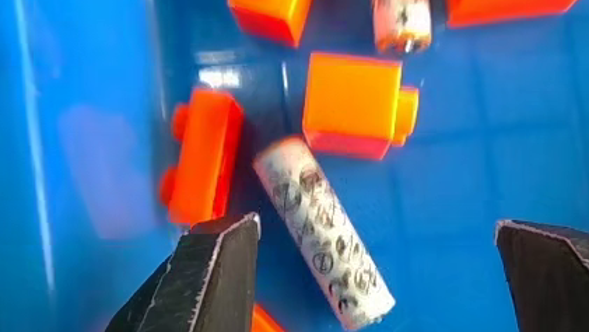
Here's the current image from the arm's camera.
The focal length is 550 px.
How long would the small silver-grey cylindrical battery located at (295, 184) be if I held it up to a ruler, in m?
0.048 m.
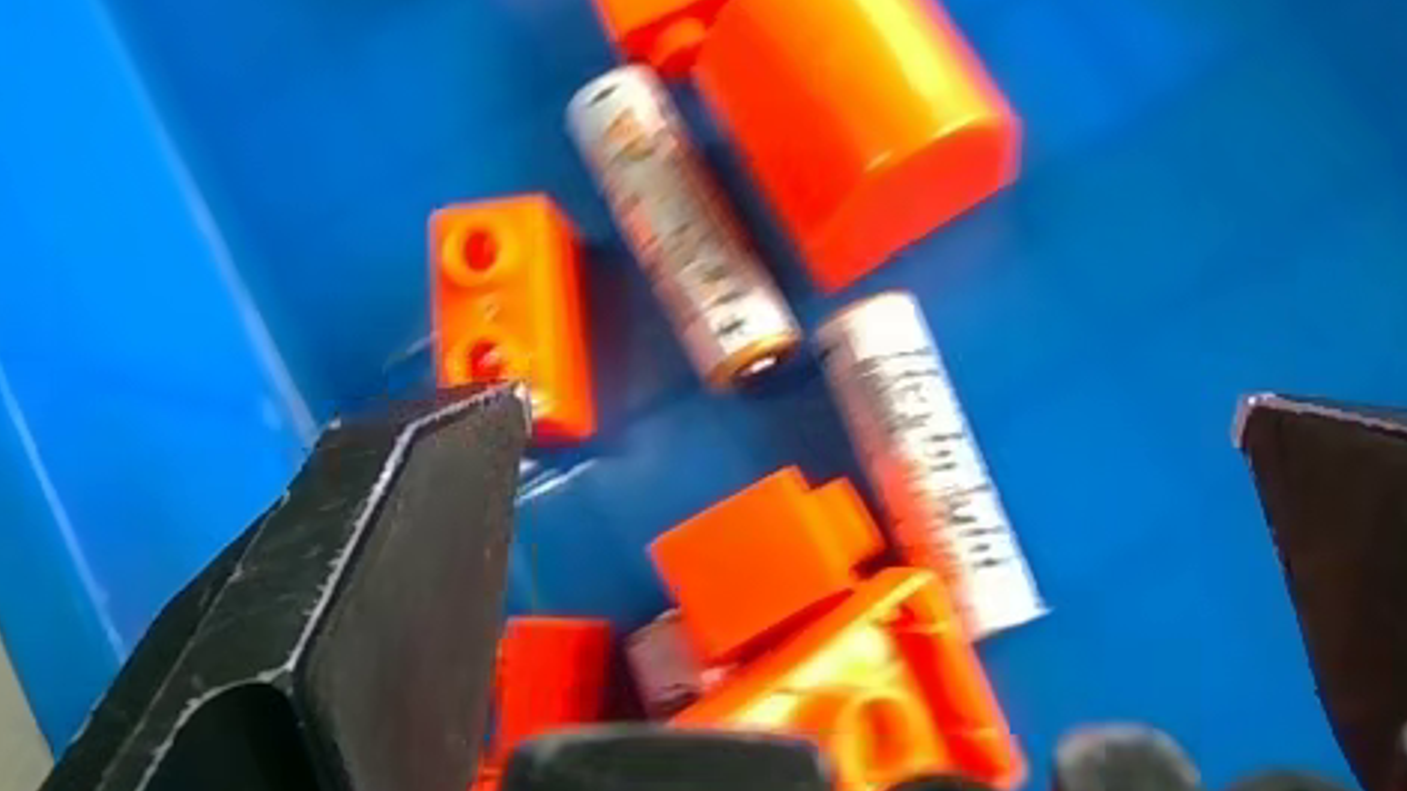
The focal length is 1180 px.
How long would the battery located at (736, 326) be if I held it up to a ruler, in m?
0.047 m.
